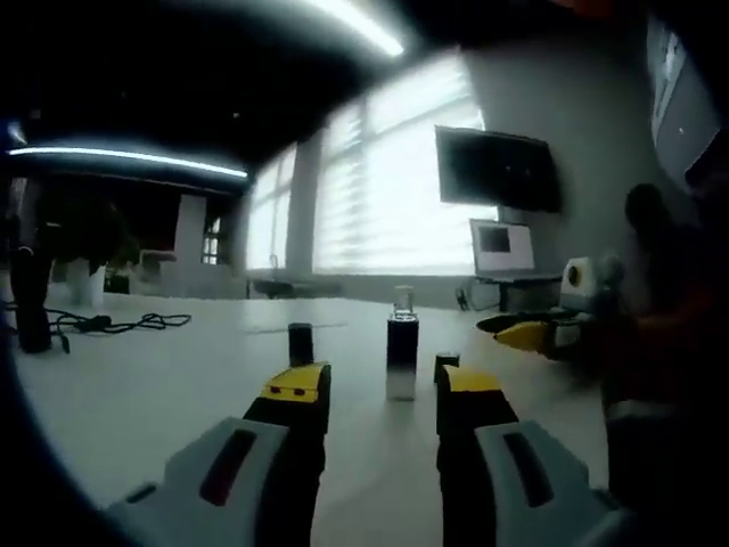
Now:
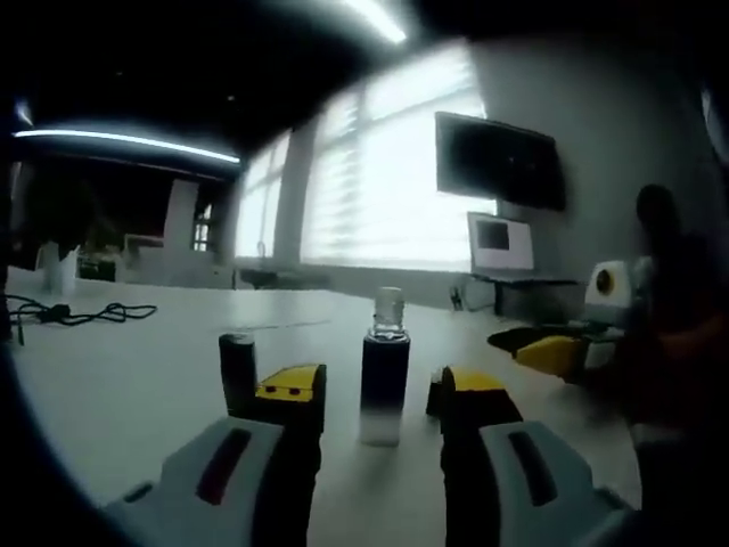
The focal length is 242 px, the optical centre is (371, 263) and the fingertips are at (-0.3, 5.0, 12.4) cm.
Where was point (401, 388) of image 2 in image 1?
[413, 360]
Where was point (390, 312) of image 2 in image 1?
[403, 302]
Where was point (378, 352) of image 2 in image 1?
[396, 330]
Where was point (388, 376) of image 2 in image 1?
[403, 347]
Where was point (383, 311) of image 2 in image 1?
[397, 301]
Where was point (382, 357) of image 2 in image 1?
[398, 333]
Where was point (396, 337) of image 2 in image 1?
[409, 318]
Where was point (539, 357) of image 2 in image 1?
[517, 337]
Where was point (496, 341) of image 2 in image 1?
[483, 326]
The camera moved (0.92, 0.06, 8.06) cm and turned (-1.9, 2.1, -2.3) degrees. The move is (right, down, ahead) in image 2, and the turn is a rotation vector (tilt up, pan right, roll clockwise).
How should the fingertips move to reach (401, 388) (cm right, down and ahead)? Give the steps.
In image 1: (413, 360)
Lens distortion: too large to triangulate
Depth: about 14.1 cm
Right of the camera: about 1.9 cm
Down from the camera: about 8.1 cm
From the fingertips = (right, down, depth) - fingertips = (1.9, 8.1, 14.1) - (-0.3, 5.0, 12.4) = (2.2, 3.1, 1.7) cm
If I closed now, would that point be between the fingertips? no
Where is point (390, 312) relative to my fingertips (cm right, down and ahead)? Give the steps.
In image 1: (403, 302)
Lens distortion: small
Corrected for the turn = (403, 302) rotated by (1.9, -2.1, 2.3) degrees = (392, 295)
Disparity in y = 295 - 312 = -17 px
Pixels from centre = 295 - 263 = 32 px
Depth = (focal length * move down - pixels from centre * move ahead) / disparity = (242 * 0.06 - 32 * 8.06) / (-17) = (14.52 - 257.92) / (-17) = -243.4 / (-17) = 14.3 cm
Right of the camera = (x - centre x) * depth / focal length = (390 - 371) * 14.3 / 242 = 1.1 cm
Down from the camera = (y - centre y) * depth / focal length = (312 - 263) * 14.3 / 242 = 2.9 cm
From the fingertips = (right, down, depth) - fingertips = (1.1, 2.9, 14.3) - (-0.3, 5.0, 12.4) = (1.4, -2.1, 1.9) cm
If I closed now, would that point be between the fingertips? no
